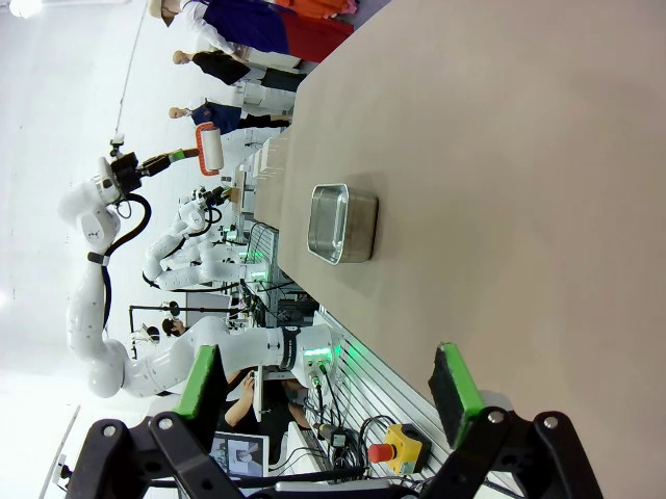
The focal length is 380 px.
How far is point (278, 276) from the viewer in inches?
86.23

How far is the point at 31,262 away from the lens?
3.35m

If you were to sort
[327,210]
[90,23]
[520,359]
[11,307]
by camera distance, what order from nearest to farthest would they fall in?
[520,359] < [327,210] < [90,23] < [11,307]

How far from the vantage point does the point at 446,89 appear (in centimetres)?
42.3

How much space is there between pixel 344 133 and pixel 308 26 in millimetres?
1909

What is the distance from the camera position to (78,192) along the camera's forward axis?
742mm

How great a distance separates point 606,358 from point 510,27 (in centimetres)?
32.9

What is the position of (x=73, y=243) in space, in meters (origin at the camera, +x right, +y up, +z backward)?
(-2.905, 0.146, -3.512)

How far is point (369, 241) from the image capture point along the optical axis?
0.58m

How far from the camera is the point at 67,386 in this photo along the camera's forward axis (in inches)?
139.72

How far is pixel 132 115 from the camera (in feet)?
11.41

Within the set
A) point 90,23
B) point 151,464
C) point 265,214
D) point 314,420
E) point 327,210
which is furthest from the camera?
point 90,23

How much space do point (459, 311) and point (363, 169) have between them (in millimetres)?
338

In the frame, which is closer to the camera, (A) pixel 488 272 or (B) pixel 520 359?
(B) pixel 520 359

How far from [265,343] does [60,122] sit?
3.95m

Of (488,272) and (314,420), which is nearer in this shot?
(488,272)

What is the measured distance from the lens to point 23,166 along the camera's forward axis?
3.12 m

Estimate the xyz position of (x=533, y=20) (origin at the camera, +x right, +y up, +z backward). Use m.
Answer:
(0.196, 0.233, -0.283)

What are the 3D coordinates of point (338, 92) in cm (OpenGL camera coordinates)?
(1.0, 36.2, -77.7)

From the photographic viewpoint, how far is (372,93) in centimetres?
62.2

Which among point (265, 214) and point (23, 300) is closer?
point (265, 214)

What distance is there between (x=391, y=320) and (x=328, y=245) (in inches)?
9.84

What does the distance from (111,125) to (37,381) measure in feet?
10.54
